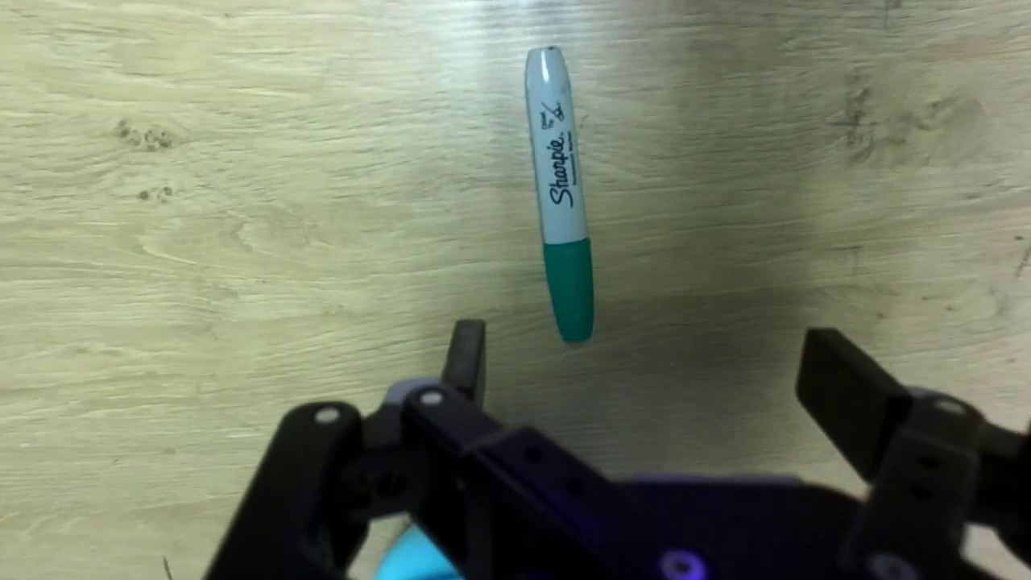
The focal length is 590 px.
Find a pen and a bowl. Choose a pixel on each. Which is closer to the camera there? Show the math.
Pen: at (561, 194), depth ≈ 27.5 cm
Bowl: at (416, 557), depth ≈ 32.3 cm
Depths: 27.5 < 32.3
Closer to the camera: pen
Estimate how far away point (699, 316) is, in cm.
30.8
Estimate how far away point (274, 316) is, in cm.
30.7
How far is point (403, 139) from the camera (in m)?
0.279
